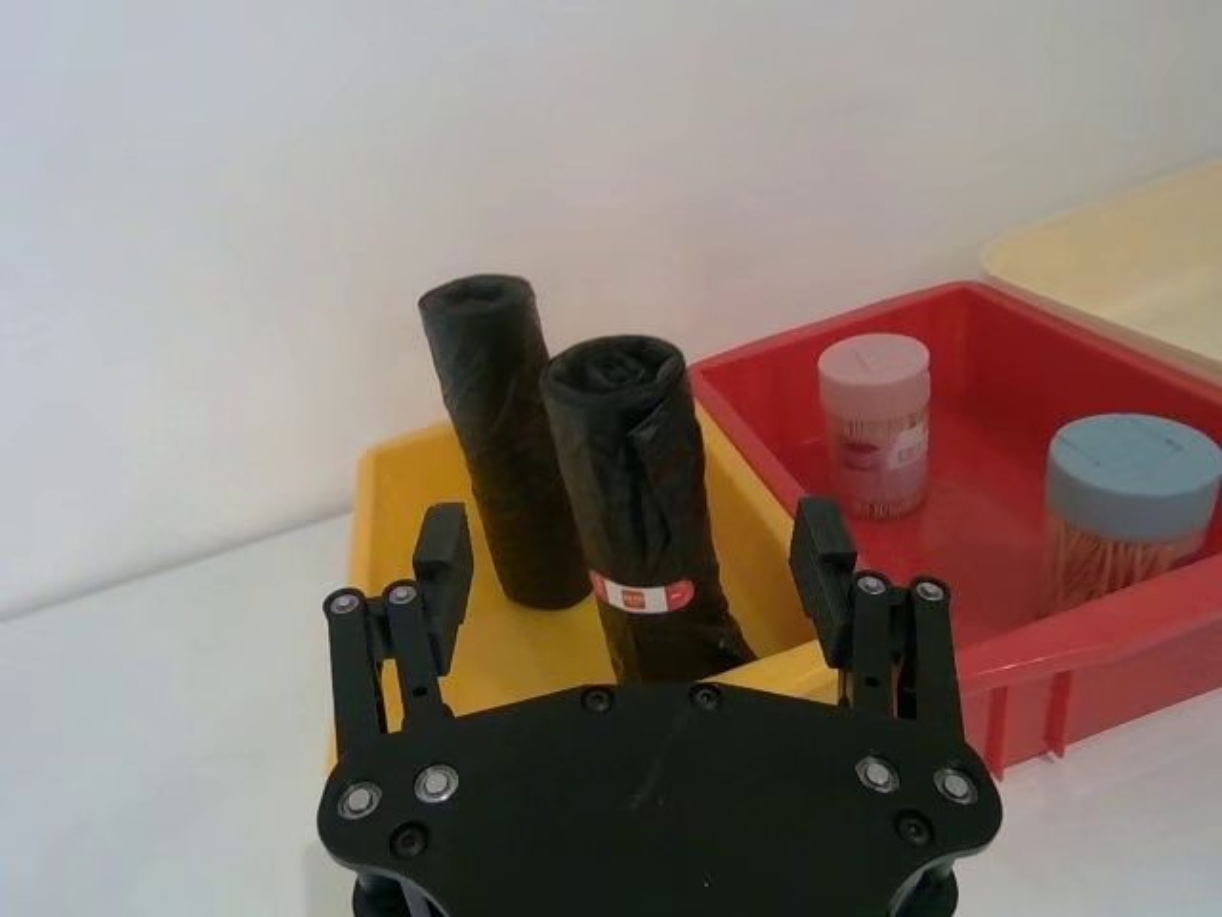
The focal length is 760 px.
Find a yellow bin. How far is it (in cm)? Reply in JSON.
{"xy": [405, 480], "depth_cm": 40.9}
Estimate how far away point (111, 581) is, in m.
0.470
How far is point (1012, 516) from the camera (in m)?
0.352
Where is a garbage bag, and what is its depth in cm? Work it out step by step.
Position in the image: (648, 488)
Edges: (577, 525), (707, 494)
Apparent span = √((707 − 577)² + (525 − 494)²) = 134 px
Actual span ≈ 3.9 cm
Distance = focal length × actual span ÷ apparent span = 760 × 3.9 ÷ 134 = 22.1 cm
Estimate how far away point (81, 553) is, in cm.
45.8
